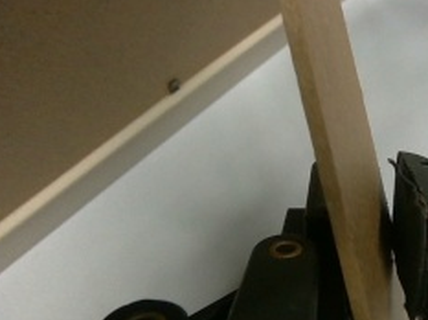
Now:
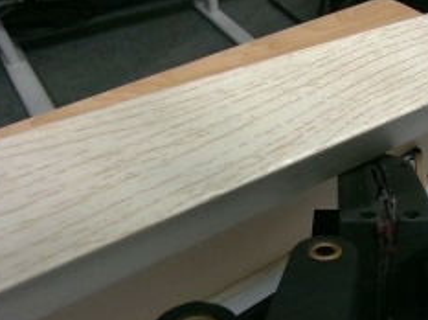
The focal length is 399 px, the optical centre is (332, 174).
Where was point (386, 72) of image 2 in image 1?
out of view
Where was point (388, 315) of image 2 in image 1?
on the gripper
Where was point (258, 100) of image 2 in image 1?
out of view
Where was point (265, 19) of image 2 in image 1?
out of view
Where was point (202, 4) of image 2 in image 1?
out of view
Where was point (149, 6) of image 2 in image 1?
out of view
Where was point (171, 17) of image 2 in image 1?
out of view
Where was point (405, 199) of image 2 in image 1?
on the gripper
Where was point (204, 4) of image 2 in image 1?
out of view
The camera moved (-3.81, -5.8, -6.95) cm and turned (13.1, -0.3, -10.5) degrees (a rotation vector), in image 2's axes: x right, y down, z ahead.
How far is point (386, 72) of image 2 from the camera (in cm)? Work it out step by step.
Match in image 1: out of view, so can't triangulate
Depth ≈ 9.4 cm
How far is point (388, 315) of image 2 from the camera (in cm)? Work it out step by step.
Match in image 1: it moves with the camera, so can't triangulate
Depth ≈ 8.4 cm
